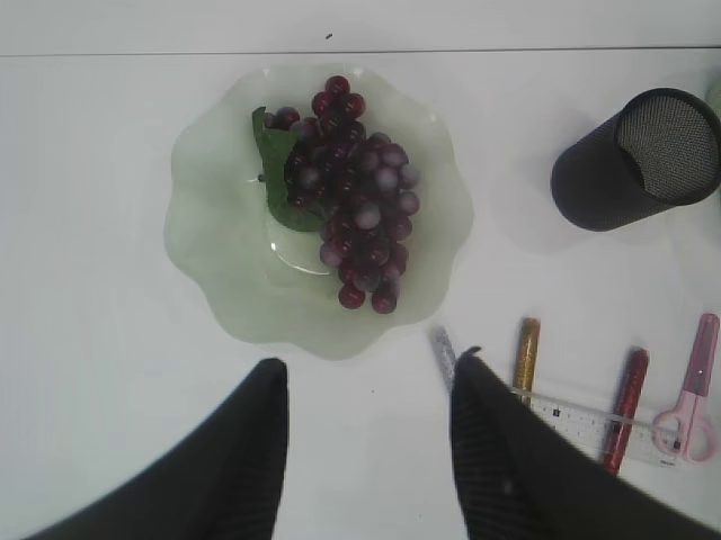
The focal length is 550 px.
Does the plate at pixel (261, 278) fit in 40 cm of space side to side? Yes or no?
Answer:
yes
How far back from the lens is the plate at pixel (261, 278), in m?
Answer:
about 0.427 m
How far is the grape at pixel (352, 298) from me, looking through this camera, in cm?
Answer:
about 37.4 cm
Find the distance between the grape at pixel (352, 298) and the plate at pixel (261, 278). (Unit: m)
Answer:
about 0.089 m
